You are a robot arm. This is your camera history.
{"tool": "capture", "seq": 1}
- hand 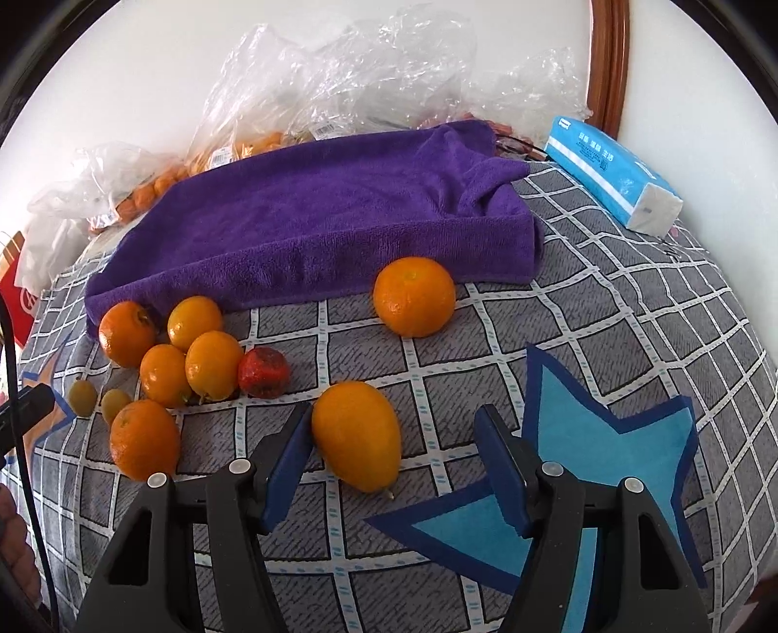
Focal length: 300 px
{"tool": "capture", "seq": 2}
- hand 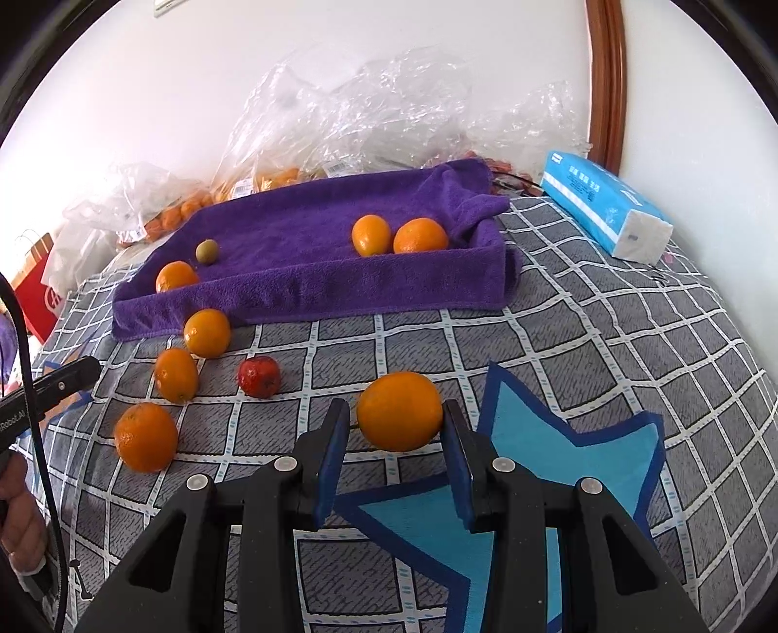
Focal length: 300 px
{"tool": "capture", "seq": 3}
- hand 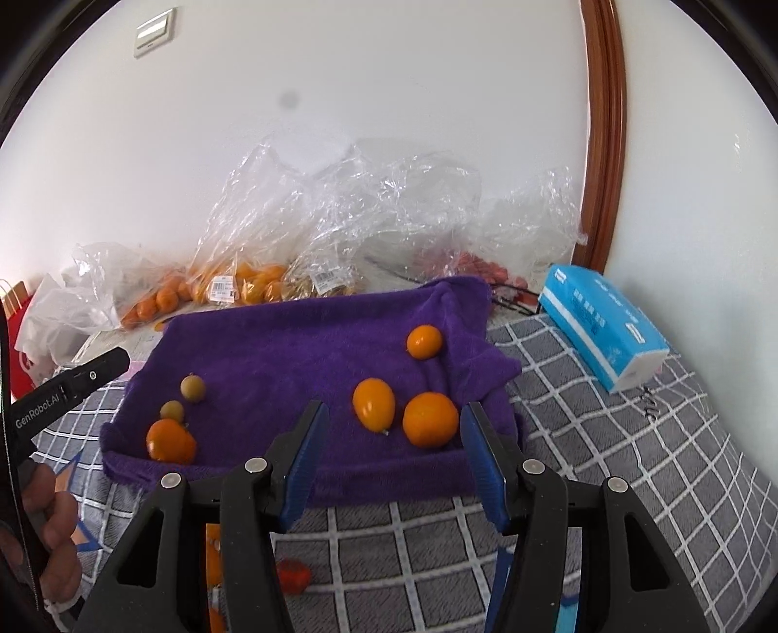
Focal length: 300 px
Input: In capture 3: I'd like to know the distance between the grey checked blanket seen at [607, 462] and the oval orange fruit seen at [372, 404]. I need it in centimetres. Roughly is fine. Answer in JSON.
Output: {"value_cm": 19}
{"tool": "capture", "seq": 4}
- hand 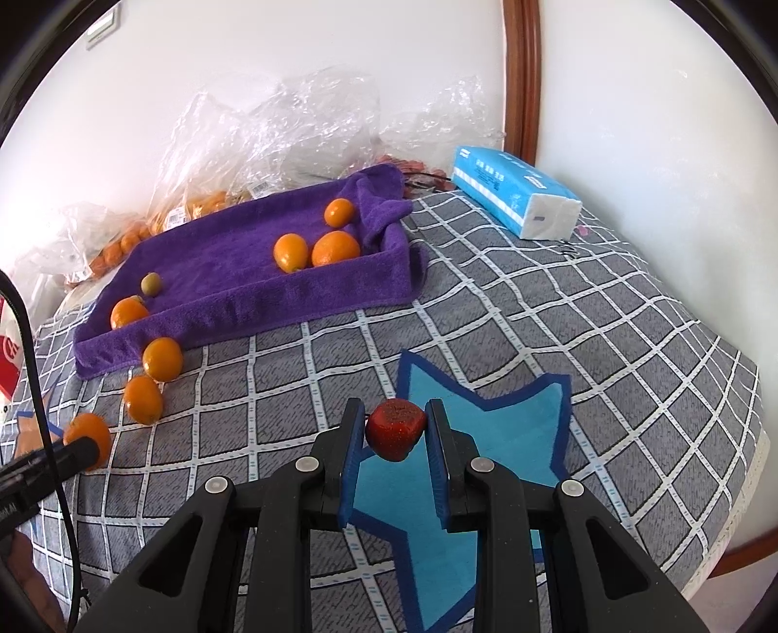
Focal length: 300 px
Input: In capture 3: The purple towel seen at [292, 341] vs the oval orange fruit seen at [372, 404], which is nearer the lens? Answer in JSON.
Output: {"value": "oval orange fruit"}
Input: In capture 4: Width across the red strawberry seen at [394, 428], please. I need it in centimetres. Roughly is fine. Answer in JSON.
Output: {"value_cm": 2}
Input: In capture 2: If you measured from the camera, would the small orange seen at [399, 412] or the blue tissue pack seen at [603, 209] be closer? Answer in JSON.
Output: {"value": "small orange"}
